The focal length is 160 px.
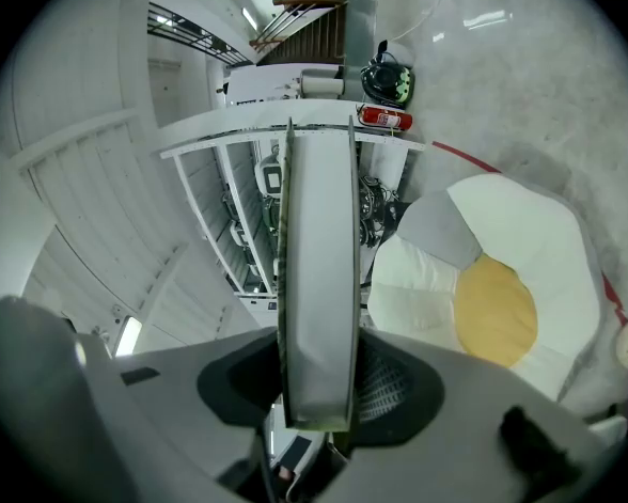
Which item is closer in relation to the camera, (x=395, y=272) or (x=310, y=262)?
(x=310, y=262)

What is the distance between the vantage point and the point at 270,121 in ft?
3.741

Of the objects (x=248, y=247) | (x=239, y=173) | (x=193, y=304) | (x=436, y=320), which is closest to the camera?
(x=436, y=320)

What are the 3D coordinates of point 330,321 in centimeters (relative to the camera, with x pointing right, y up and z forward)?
(0.8, -3.6, 7.9)

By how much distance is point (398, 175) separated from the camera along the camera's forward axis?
109.8 centimetres

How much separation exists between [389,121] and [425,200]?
1.026 metres

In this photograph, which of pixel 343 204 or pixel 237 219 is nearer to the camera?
pixel 343 204

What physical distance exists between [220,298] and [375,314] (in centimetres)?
364.1

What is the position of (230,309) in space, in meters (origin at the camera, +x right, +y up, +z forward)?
(-2.028, -1.389, 3.550)

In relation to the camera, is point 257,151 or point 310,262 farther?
point 257,151

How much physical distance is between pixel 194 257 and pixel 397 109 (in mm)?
3328

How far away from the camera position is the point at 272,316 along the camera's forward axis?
535.0 cm

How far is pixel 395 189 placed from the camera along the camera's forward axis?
117.0 cm

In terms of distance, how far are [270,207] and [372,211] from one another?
907 millimetres

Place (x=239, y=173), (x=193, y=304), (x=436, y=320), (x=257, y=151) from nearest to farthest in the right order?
(x=436, y=320), (x=239, y=173), (x=257, y=151), (x=193, y=304)

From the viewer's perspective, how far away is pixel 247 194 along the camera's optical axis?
1.465 meters

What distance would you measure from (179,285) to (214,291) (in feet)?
3.228

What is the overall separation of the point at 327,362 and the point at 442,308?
74.9 cm

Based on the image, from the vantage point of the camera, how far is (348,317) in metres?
0.079

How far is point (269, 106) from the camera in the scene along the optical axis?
1.059 metres

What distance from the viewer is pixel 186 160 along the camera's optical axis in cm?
105.7

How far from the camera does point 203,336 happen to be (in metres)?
2.561

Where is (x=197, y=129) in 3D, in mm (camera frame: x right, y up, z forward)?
(-1134, 1158, 1135)
